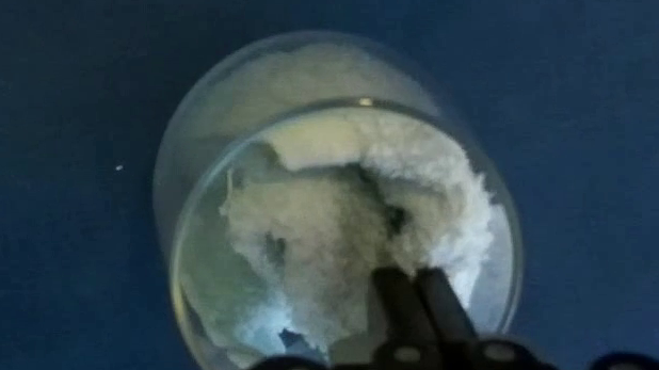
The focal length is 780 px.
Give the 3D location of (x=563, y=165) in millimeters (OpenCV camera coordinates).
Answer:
(78, -6, 269)

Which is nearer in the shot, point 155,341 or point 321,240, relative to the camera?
point 321,240

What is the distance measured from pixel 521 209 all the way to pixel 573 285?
0.034 m

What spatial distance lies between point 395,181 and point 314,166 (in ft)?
0.060

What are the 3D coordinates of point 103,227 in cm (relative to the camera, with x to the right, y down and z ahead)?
(-7.7, 1.5, 26.2)

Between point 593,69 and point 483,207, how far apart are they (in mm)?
110

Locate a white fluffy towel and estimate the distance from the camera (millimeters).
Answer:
[320,227], 175 millimeters

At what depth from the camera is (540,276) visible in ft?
0.915

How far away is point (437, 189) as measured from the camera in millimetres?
171

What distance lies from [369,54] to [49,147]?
0.109 meters

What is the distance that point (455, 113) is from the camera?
25.5 centimetres

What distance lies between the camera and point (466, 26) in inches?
10.02

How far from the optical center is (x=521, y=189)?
10.64 inches

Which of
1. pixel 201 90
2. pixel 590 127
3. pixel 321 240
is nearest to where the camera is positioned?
pixel 321 240

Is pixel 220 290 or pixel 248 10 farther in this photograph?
pixel 248 10

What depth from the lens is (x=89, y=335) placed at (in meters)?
0.271

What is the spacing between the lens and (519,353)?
129 millimetres

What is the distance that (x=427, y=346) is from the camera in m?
0.130

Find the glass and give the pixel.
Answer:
(176,285)
